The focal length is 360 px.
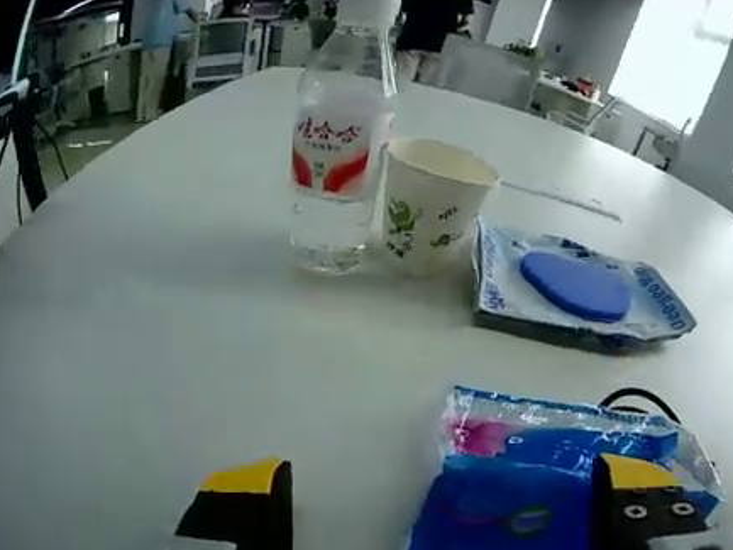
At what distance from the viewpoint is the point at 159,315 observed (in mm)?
200

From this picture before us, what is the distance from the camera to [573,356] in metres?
0.209

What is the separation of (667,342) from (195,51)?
3.143m

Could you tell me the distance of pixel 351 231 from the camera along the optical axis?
0.221 meters

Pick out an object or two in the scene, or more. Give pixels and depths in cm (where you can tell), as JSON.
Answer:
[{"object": "white table", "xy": [124, 293]}, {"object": "blue plastic packet", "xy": [540, 515], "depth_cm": 10.2}, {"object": "upright clear water bottle", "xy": [341, 141]}, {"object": "paper cup", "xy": [432, 203], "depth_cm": 20.8}]

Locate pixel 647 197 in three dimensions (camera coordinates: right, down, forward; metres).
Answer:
(0.548, -0.174, 0.541)

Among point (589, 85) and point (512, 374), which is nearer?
point (512, 374)

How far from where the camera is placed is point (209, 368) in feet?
0.583

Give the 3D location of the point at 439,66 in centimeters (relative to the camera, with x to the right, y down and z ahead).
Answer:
(27.4, -93.5, 137.9)

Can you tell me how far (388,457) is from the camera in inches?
5.95

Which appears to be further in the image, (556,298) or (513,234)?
(513,234)

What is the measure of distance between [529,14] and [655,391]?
592.1 centimetres

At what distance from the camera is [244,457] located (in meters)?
0.144

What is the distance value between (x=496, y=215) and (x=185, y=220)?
0.296 m

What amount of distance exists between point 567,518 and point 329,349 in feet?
0.483

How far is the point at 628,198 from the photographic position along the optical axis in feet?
1.625

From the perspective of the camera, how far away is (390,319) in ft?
0.719

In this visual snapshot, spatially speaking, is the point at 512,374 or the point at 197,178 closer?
the point at 512,374
